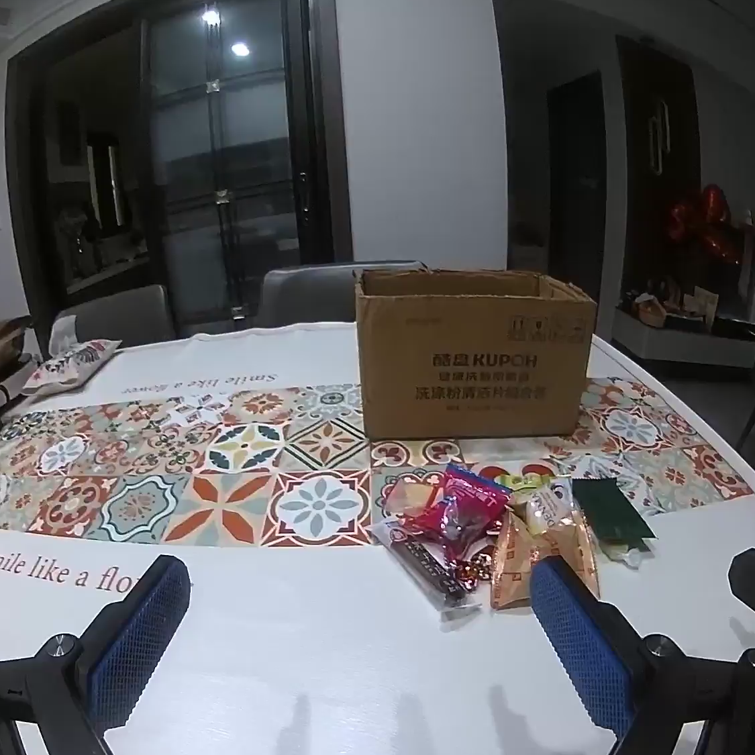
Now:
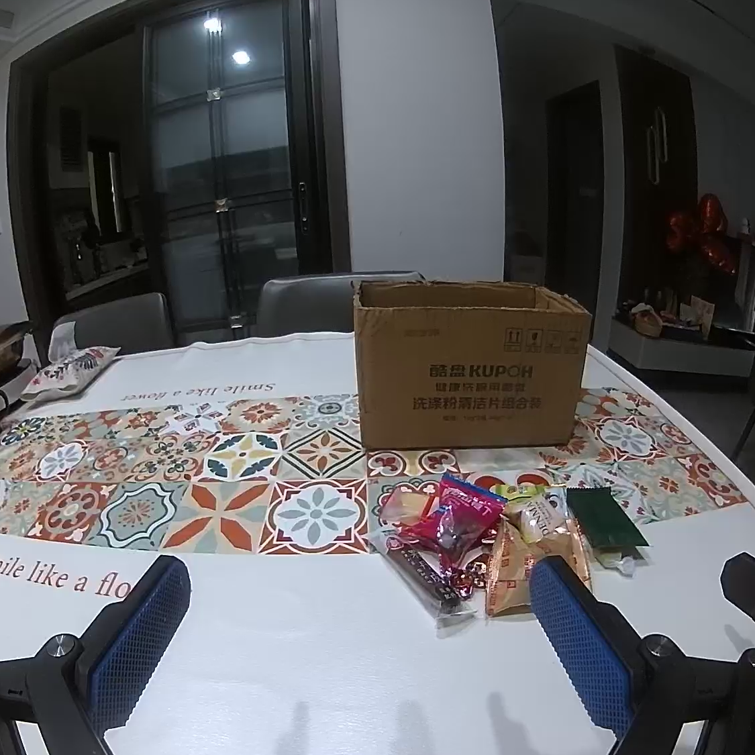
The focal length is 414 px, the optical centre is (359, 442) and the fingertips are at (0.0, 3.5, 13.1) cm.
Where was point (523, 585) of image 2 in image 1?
[527, 579]
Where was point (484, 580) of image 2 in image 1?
[489, 572]
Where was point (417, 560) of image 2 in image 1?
[421, 552]
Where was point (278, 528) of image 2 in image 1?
[281, 520]
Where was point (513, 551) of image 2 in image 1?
[518, 543]
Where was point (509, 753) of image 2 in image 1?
[510, 745]
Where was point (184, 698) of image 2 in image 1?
[185, 694]
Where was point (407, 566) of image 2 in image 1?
[411, 558]
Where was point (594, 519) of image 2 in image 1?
[600, 511]
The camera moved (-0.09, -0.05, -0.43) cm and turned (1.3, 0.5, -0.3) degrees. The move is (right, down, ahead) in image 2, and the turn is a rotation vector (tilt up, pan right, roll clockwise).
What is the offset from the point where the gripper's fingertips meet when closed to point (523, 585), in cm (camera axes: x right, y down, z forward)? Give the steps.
Same point in image 1: (527, 579)
Lens distortion: too large to triangulate
Depth by eye: about 24.2 cm
Right of the camera: about 10.6 cm
Down from the camera: about 9.3 cm
From the fingertips = (right, down, depth) - fingertips = (10.6, 9.3, 24.2) - (0.0, 3.5, 13.1) = (10.6, 5.8, 11.1) cm
Between the fingers? no
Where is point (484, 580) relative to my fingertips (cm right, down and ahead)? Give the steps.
Same point in image 1: (489, 572)
Lens distortion: small
With the camera's turn undone = (489, 572) rotated by (-1.3, -0.5, 0.3) degrees = (485, 583)
Shift in y = 583 - 580 = 3 px, too small to triangulate
Depth by eye: about 27.1 cm
Right of the camera: about 8.8 cm
Down from the camera: about 9.7 cm
From the fingertips = (right, down, depth) - fingertips = (8.8, 9.7, 27.1) - (0.0, 3.5, 13.1) = (8.8, 6.2, 14.0) cm
Between the fingers? no
